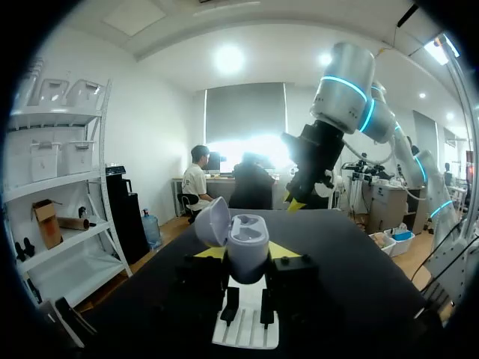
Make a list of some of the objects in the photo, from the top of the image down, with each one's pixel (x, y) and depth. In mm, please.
computer monitor: [214, 161]; 2724 mm
computer monitor: [265, 162]; 2786 mm
black office chair: [185, 199]; 1800 mm
black water dispenser: [124, 206]; 1181 mm
blue water jug: [150, 222]; 1517 mm

